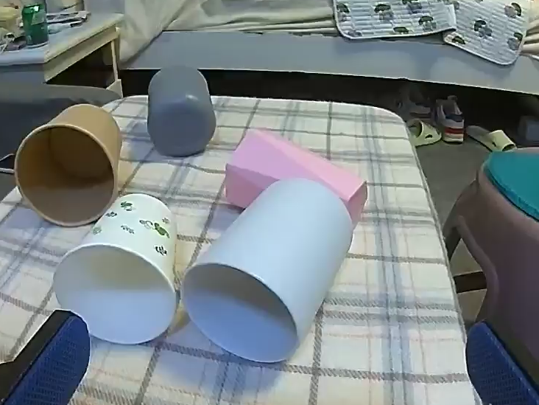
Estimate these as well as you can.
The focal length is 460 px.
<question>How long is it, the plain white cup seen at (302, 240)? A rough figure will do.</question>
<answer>115 mm</answer>
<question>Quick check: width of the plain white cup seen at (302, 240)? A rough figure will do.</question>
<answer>65 mm</answer>
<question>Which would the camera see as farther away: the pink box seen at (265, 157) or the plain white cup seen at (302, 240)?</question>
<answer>the pink box</answer>
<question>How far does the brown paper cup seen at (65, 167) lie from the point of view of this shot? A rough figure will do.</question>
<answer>403 mm</answer>
